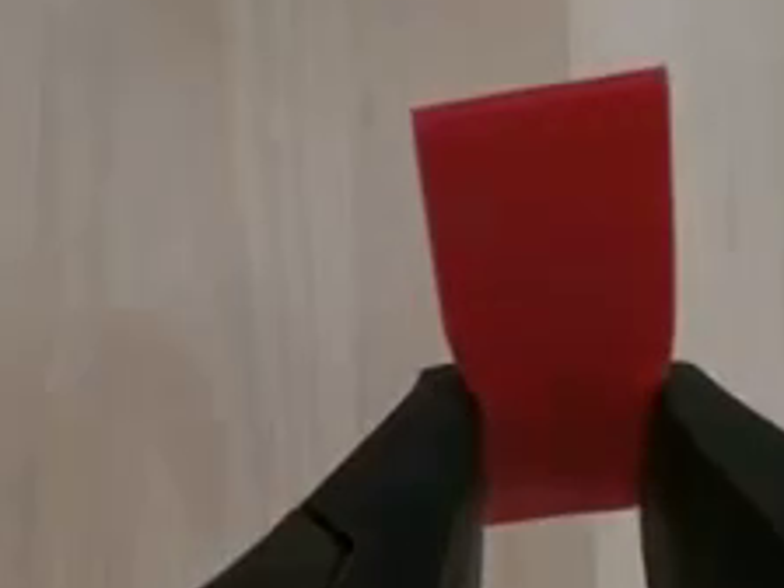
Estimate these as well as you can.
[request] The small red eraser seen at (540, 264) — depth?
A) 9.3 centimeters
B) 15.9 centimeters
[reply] A
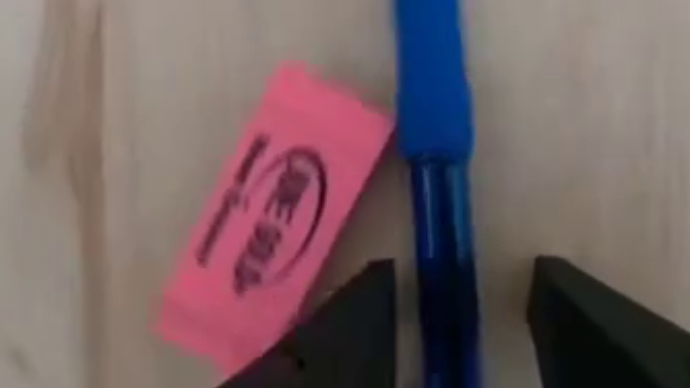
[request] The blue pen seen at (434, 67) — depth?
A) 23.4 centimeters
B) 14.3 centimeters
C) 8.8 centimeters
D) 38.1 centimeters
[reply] C
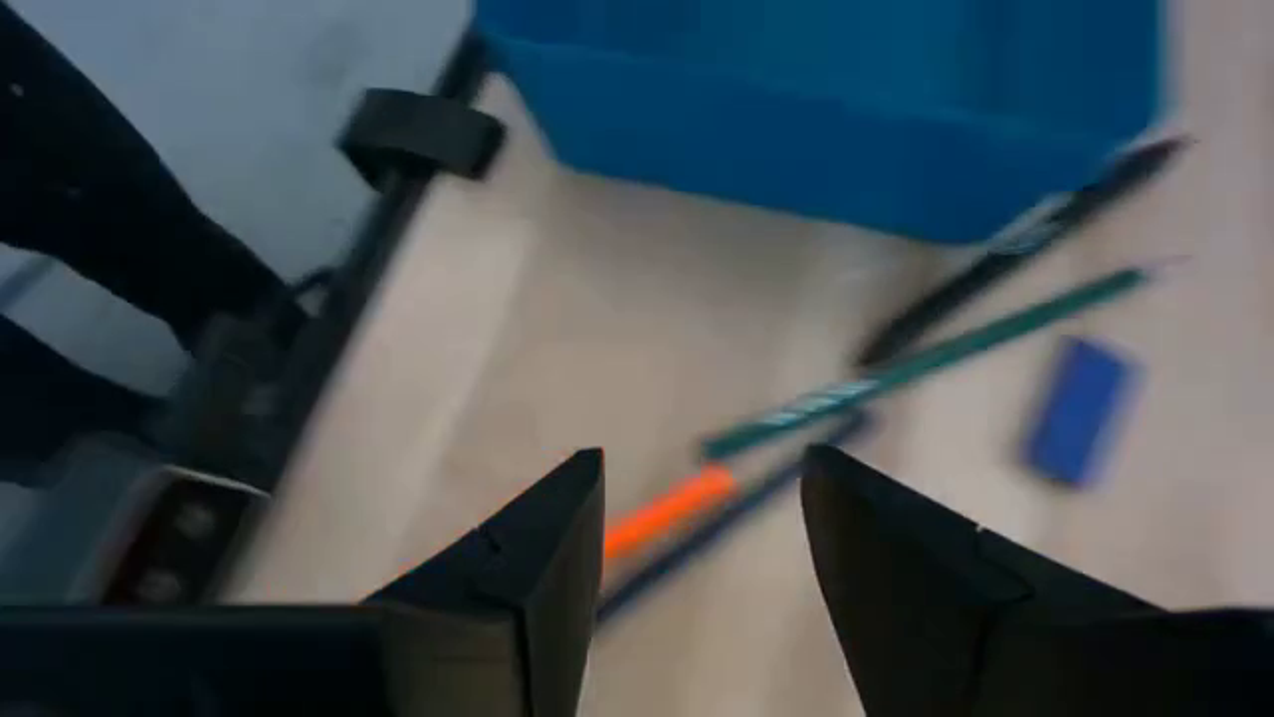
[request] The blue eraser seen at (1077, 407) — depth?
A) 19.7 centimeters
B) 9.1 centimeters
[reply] A
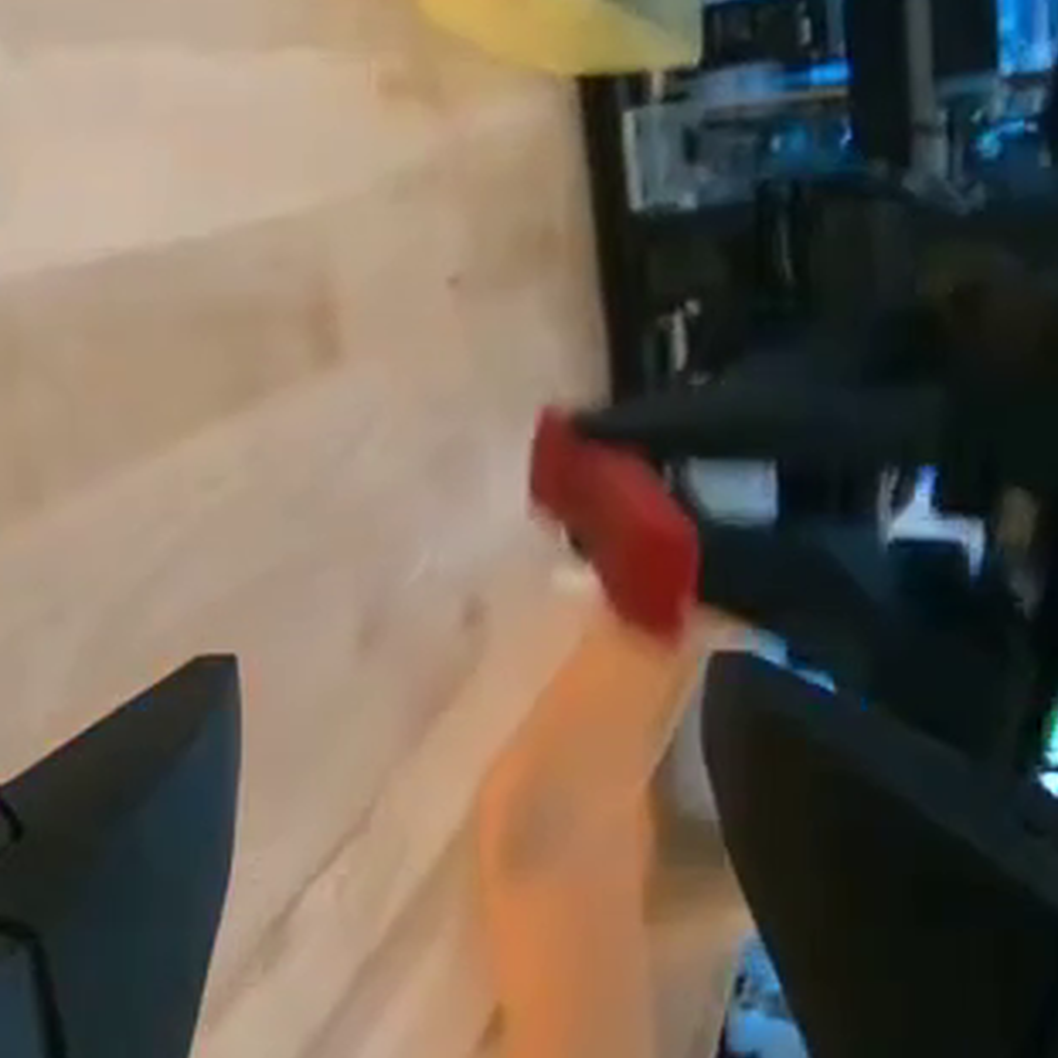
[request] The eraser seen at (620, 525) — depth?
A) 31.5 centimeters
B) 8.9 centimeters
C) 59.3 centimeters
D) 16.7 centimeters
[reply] D
